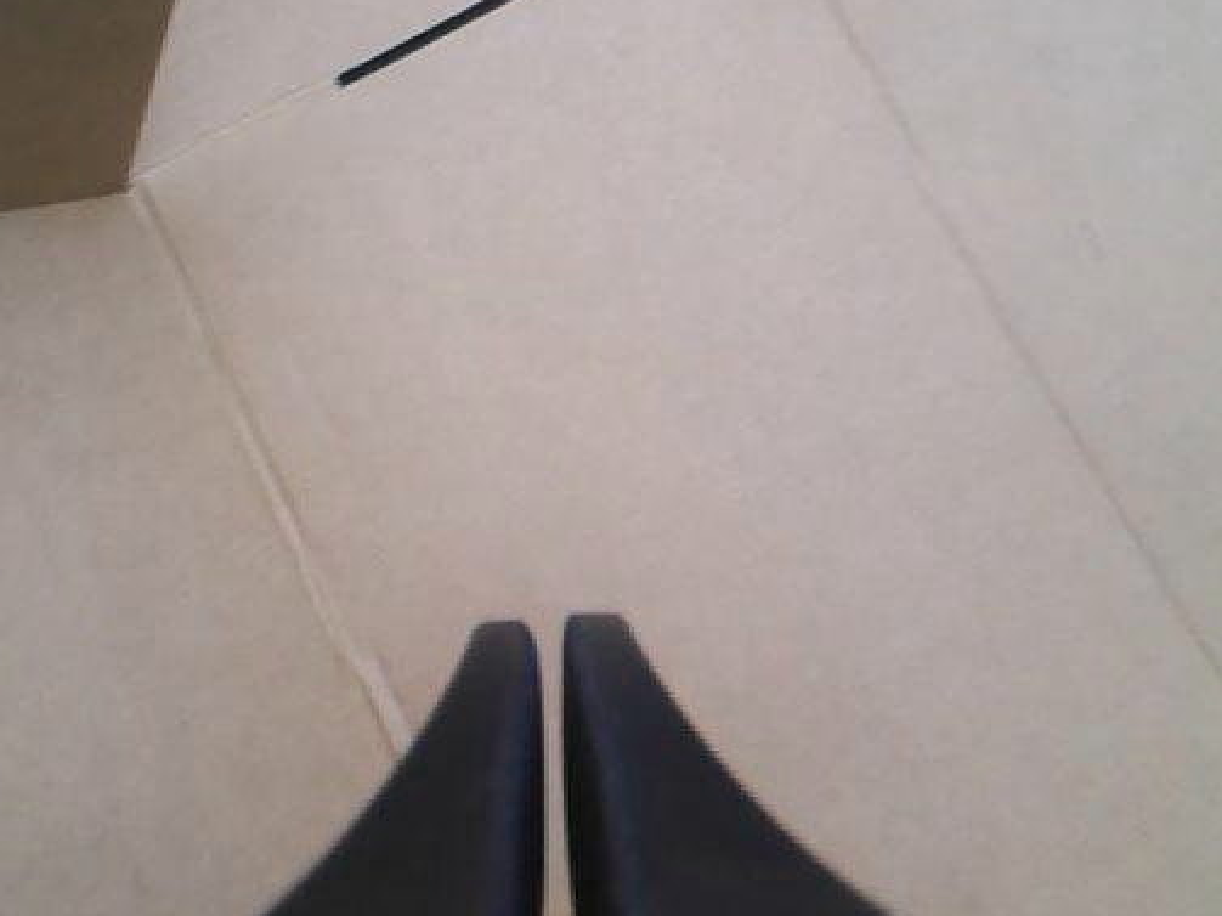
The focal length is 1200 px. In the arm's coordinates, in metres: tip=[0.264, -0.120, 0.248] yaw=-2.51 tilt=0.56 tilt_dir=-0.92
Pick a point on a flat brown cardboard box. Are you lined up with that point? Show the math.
Flat brown cardboard box: at (739, 353)
Spot straight below the gripper: (553, 666)
Error right in the image ≈ 0.048 m
Error up in the image ≈ 0.076 m
Image right, in the arm's axes = (cos(yaw), sin(yaw)) = (cos(-2.51), sin(-2.51)) = (-0.807, -0.590)
Image up, in the arm's axes = (-sin(yaw), cos(yaw)) = (0.590, -0.807)
Move = error right × image right + error up × image up = 0.048 × (-0.807, -0.590) + 0.076 × (0.590, -0.807) = (0.006, -0.090) m
Target = tip + move = (0.264, -0.120) + (0.006, -0.090) = (0.270, -0.210) m
Length of the move = √(0.006² + (-0.090)²) = 0.090 m
Lined up (within 0.02 m)? 0.090 ≥ 0.02, so no
